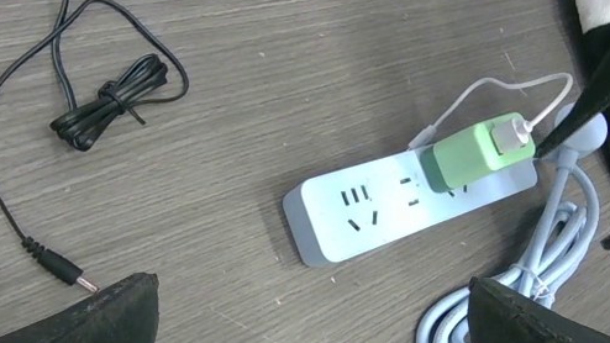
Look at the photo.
**To nest the green adapter onto the socket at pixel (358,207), which horizontal direction must the green adapter move as the camera sees it: left or right?**
Left.

**Would a gripper starting at the left edge of the image have more or less risk of hitting the green adapter than one at the right edge?**
Less.

